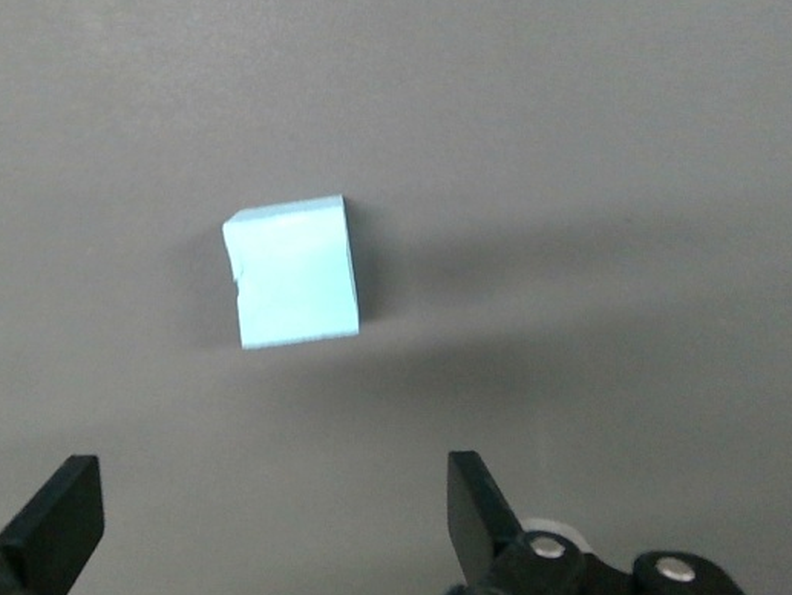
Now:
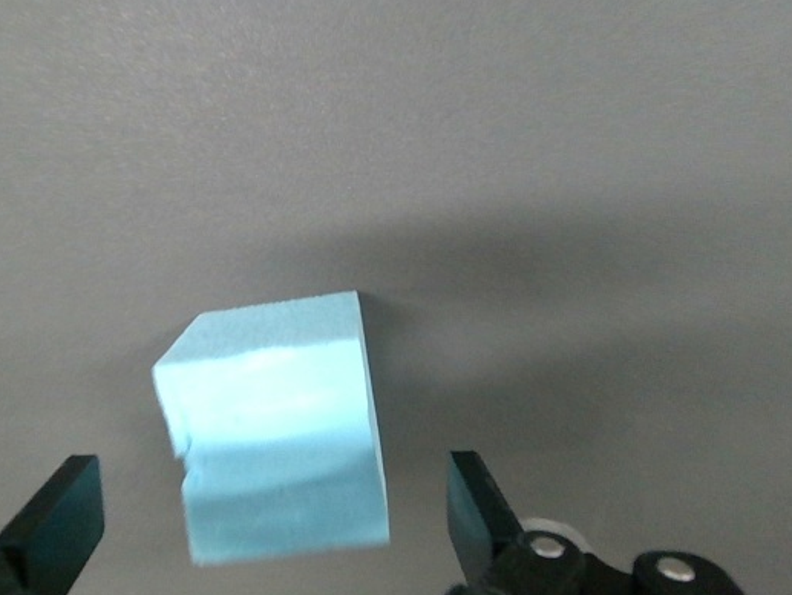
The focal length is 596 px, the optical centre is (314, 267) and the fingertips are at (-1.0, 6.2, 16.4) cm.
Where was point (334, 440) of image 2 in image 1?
[327, 269]
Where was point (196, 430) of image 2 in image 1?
[247, 264]
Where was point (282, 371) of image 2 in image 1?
[297, 227]
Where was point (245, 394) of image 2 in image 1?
[275, 241]
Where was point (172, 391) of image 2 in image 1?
[233, 238]
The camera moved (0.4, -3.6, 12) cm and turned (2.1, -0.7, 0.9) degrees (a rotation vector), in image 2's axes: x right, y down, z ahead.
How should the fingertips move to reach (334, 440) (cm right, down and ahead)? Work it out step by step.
Match in image 1: (327, 269)
Lens distortion: small
Without the rotation = (327, 269) rotated by (-2.1, 0.7, -0.9) degrees = (335, 291)
Shift in y = 291 - 440 = -149 px
Pixels from centre = 291 - 267 = 24 px
Depth = (focal length * move down - pixels from centre * move ahead) / shift = (596 * (-3.6) - 24 * 12) / (-149) = (-2145.6 - 288) / (-149) = -2433.6 / (-149) = 16.3 cm
Right of the camera = (x - centre x) * depth / focal length = (334 - 314) * 16.3 / 596 = 0.5 cm
Down from the camera = (y - centre y) * depth / focal length = (440 - 267) * 16.3 / 596 = 4.7 cm
Offset = (right, down, depth) - fingertips = (0.5, 4.7, 16.3) - (-1.0, 6.2, 16.4) = (1.5, -1.5, -0.1) cm
Would the fingertips close on that exact spot? maybe
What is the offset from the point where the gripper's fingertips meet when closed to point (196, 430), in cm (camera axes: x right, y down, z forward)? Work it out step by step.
Match in image 1: (247, 264)
Lens distortion: small
Without the rotation = (247, 264) rotated by (-2.1, 0.7, -0.9) degrees = (254, 287)
Shift in y = 287 - 430 = -143 px
Pixels from centre = 287 - 267 = 20 px
Depth = (focal length * move down - pixels from centre * move ahead) / shift = (596 * (-3.6) - 20 * 12) / (-143) = (-2145.6 - 240) / (-143) = -2385.6 / (-143) = 16.7 cm
Right of the camera = (x - centre x) * depth / focal length = (196 - 314) * 16.7 / 596 = -3.3 cm
Down from the camera = (y - centre y) * depth / focal length = (430 - 267) * 16.7 / 596 = 4.6 cm
Offset = (right, down, depth) - fingertips = (-3.3, 4.6, 16.7) - (-1.0, 6.2, 16.4) = (-2.3, -1.6, 0.3) cm
Would the fingertips close on that exact spot? maybe
